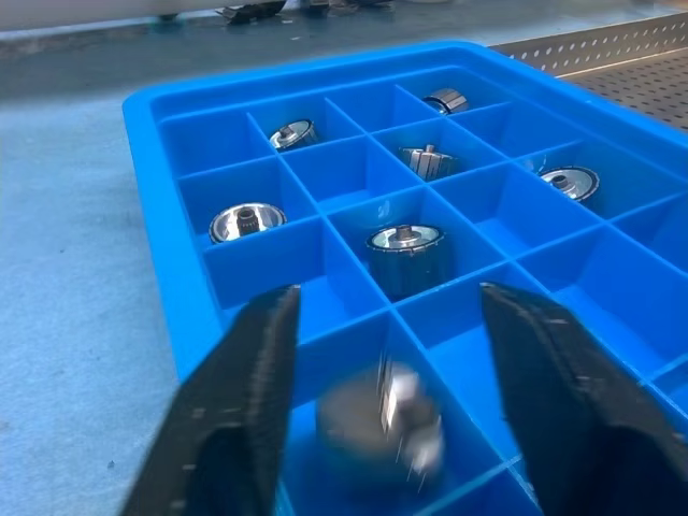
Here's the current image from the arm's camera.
What distance is the blurred roller seen at x=381, y=421 from the camera at (inches)? Answer in JSON.
Answer:
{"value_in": 4.4}
From the camera, how far is point x=190, y=17 (inches)? Answer in JSON.
Answer:
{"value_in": 22.0}
distance camera point x=654, y=19
In inches, please. Answer in JSON.
Answer:
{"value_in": 16.8}
